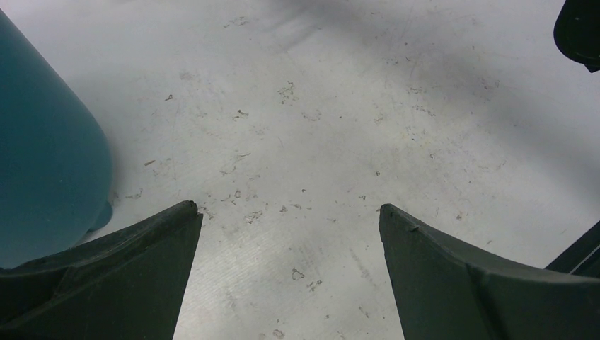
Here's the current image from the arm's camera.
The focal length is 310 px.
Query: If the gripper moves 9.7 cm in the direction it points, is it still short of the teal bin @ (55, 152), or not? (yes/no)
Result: no
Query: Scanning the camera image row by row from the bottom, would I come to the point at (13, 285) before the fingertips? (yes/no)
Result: yes
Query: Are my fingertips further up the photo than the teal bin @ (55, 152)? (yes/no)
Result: no
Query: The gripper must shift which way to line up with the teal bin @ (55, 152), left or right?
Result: left
